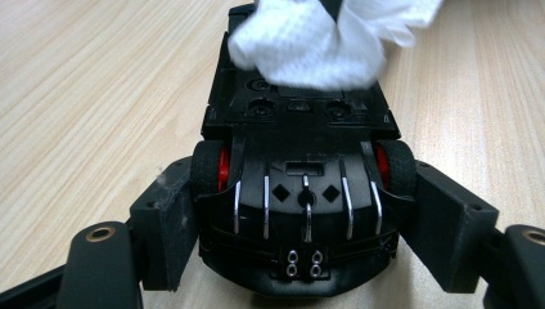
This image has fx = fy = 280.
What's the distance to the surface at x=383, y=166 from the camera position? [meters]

0.078

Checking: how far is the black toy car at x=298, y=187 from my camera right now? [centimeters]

7.1

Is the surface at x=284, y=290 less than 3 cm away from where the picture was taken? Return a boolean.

False

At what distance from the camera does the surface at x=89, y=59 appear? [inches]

7.8

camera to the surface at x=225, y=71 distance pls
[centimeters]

10.0

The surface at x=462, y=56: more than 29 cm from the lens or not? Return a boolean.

False

